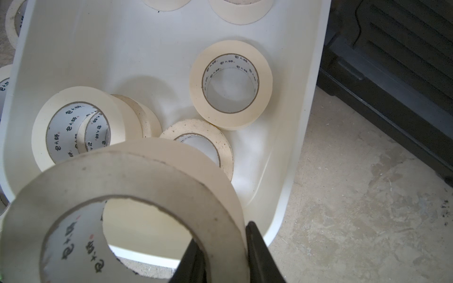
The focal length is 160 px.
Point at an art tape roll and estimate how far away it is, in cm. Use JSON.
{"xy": [228, 54], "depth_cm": 22.6}
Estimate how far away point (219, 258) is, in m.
0.070
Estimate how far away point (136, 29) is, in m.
0.269
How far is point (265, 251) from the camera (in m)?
0.070
